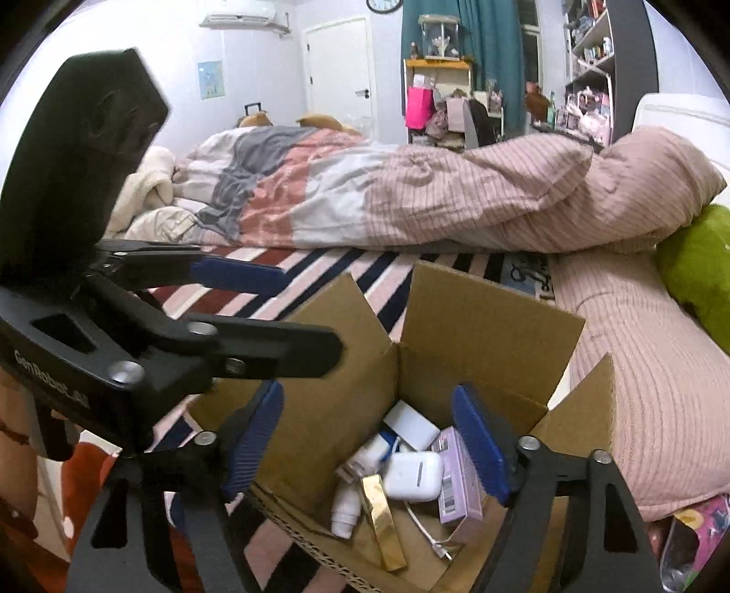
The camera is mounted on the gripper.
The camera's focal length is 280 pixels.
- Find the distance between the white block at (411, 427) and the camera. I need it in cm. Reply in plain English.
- The white block at (411, 427) sits about 23.5 centimetres away.
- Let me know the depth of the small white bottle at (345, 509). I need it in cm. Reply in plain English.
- Depth: 19.0 centimetres.
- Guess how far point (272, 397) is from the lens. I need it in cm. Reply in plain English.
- Looks like 9.8 centimetres.
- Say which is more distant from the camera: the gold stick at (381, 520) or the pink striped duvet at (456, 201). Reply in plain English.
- Farther: the pink striped duvet
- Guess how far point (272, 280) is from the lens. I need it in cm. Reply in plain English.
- It's roughly 17.1 centimetres from the lens.
